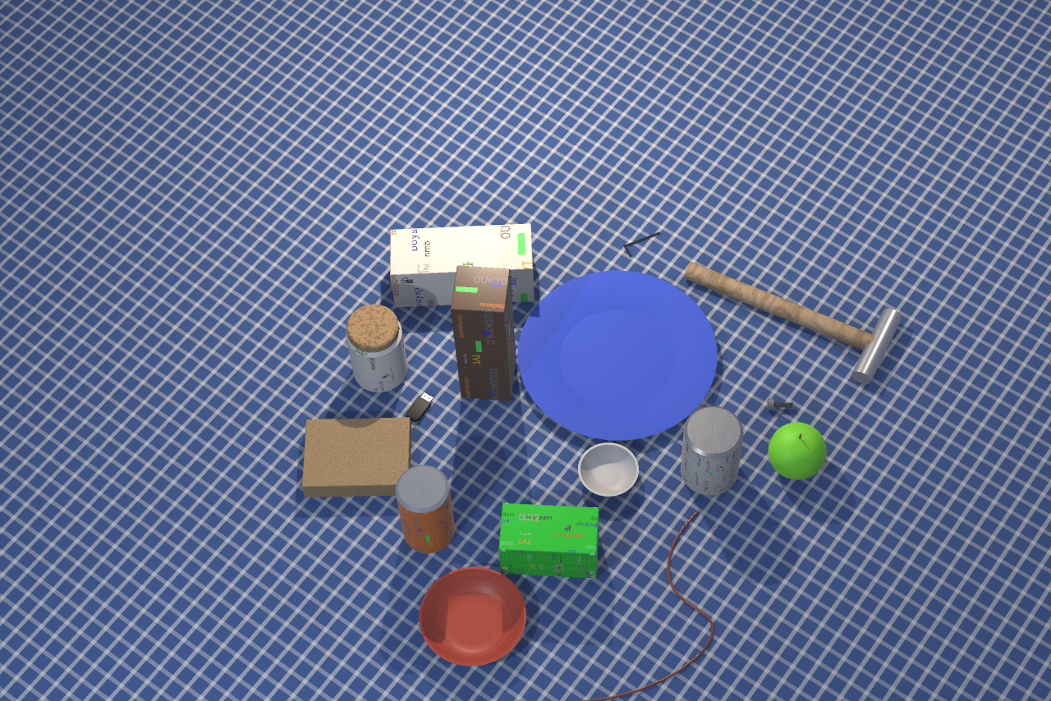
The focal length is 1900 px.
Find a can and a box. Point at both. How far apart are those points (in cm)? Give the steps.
Can: pixel (711, 450), depth ≈ 235.3 cm
Box: pixel (548, 540), depth ≈ 233.8 cm
Gap across the image ≈ 22.9 cm
Depth gap = 235.3 - 233.8 = 1.5 cm
Total distance = √(gap across the image² + depth gap²) = √(22.9² + 1.5²) = 22.9 cm
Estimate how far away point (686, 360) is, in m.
2.54
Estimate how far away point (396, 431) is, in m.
2.47
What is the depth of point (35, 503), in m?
2.47
